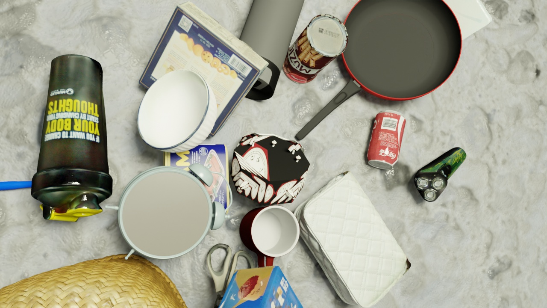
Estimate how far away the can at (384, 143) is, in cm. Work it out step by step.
Opposite edges: (392, 110), (379, 168)
Real span across the line of sight ≈ 10.7 cm
Apparent span = sqrt((392 - 379)^2 + (168 - 110)^2) = 59 px
Focal length ≈ 390 px
Depth = focal length * real span / apparent span = 390 * 10.7 / 59 = 70.7 cm
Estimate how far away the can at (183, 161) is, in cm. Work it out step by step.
Opposite edges: (164, 165), (228, 165)
Real span across the line of sight ≈ 9.7 cm
Apparent span = 228 - 164 = 64 px
Depth = focal length * real span / apparent span = 390 * 9.7 / 64 = 59.1 cm
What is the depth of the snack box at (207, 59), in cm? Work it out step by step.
Opposite edges: (161, 35), (244, 96)
Real span across the line of sight ≈ 15.4 cm
Apparent span = sqrt((244 - 161)^2 + (96 - 35)^2) = 103 px
Depth = focal length * real span / apparent span = 390 * 15.4 / 103 = 58.3 cm
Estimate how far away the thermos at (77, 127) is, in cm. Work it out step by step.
Opposite edges: (71, 54), (71, 221)
Real span across the line of sight ≈ 22.6 cm
Apparent span = 221 - 54 = 167 px
Depth = focal length * real span / apparent span = 390 * 22.6 / 167 = 52.8 cm
